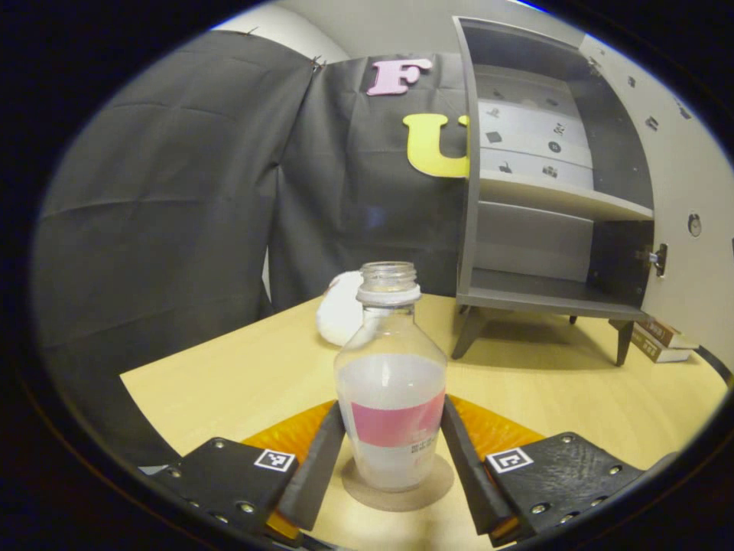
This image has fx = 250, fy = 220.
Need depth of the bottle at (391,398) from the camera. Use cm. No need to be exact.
Somewhere near 10 cm.

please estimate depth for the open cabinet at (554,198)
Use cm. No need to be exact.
Depth: 31 cm.

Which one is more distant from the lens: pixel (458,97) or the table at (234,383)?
Pixel (458,97) is deeper.

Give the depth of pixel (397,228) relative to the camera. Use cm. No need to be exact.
It's about 85 cm away.

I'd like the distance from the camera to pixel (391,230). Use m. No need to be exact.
Its depth is about 0.86 m.

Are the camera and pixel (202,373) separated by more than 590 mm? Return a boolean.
false

